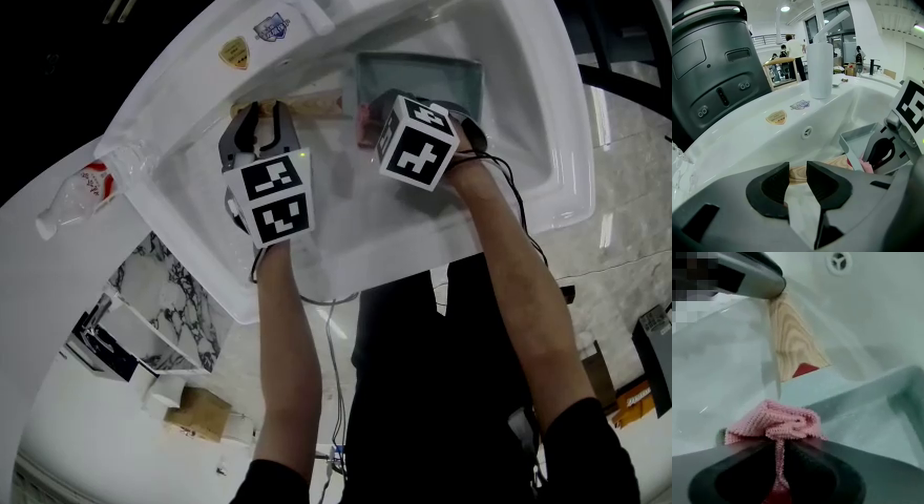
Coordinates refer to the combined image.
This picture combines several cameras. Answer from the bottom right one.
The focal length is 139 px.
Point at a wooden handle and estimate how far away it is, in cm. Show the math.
Position in the image: (793, 338)
Edges: (773, 348), (808, 327)
Size in pixels = √((808 - 773)² + (348 - 327)²) = 41 px
Real size ≈ 3.5 cm
Distance from the camera = focal length × real size / size in pixels = 139 × 3.5 / 41 = 11.9 cm
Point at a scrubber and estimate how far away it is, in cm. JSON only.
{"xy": [772, 425], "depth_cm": 10.4}
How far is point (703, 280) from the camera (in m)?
0.086
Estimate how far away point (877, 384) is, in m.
0.089
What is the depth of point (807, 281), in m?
0.156
